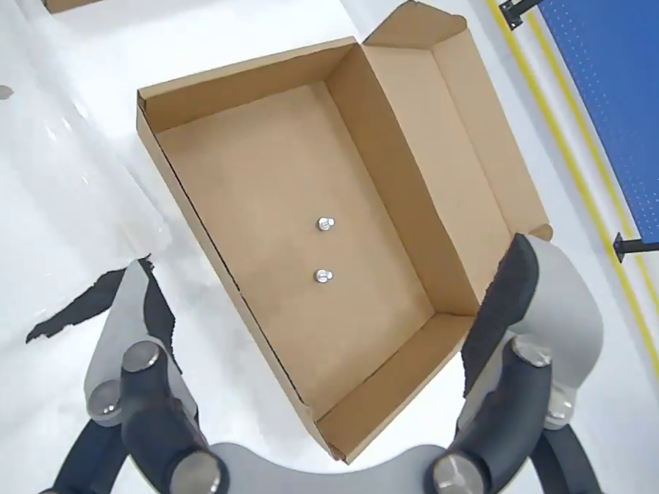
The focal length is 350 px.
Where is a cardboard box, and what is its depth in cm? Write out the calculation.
Position in the image: (389, 134)
Opposite edges: (288, 52), (454, 352)
Size in the image = √((454 - 288)² + (352 - 52)²) = 343 px
Real size ≈ 33.1 cm
Depth = focal length × real size / size in the image = 350 × 33.1 / 343 = 33.8 cm
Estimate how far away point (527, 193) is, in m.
0.529
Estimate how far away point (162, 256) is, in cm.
29.6
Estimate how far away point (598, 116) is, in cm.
170.4
